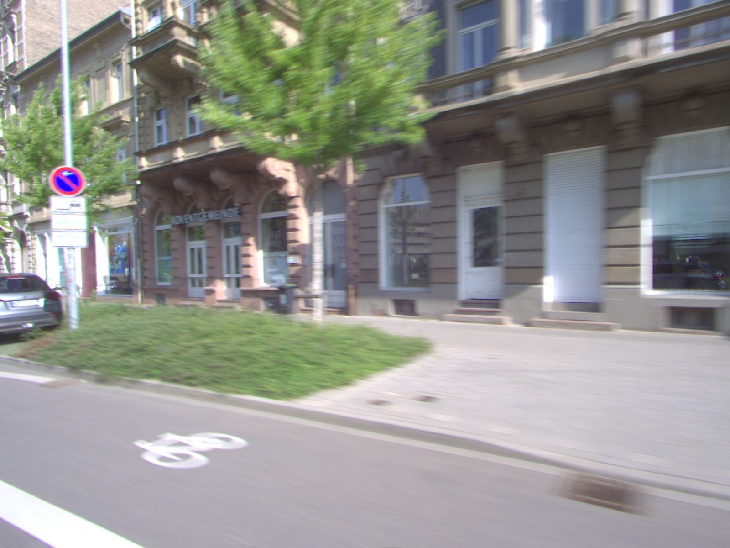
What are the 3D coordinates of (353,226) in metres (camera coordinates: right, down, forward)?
(-0.31, -1.36, 13.38)

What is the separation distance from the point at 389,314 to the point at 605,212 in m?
6.00

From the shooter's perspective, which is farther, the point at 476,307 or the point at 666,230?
the point at 476,307

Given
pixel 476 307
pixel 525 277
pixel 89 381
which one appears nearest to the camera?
pixel 89 381

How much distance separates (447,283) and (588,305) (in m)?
3.42

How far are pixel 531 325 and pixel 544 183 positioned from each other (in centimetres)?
313

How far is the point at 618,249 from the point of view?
30.2 feet

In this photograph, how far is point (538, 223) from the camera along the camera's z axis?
10.2 m

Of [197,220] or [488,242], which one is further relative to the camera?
[488,242]

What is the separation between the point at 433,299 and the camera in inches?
465

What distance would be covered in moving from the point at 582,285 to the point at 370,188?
6.22 m

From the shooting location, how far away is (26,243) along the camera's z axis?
95.6 feet

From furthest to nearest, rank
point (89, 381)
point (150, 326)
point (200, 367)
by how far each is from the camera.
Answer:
point (150, 326) → point (89, 381) → point (200, 367)

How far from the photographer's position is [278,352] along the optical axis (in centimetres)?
636

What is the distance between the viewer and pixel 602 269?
970cm

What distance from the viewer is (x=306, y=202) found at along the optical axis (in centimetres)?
1477

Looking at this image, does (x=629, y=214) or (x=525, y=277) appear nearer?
(x=629, y=214)

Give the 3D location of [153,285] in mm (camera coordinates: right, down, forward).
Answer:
(-9095, 477, 19822)

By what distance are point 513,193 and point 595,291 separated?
2.84 metres

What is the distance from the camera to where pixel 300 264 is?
48.4ft

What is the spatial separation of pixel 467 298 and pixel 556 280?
231cm

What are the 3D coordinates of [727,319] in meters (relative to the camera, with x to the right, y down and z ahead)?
(6.85, 0.83, 8.10)

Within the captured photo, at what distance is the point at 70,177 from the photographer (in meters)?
9.66
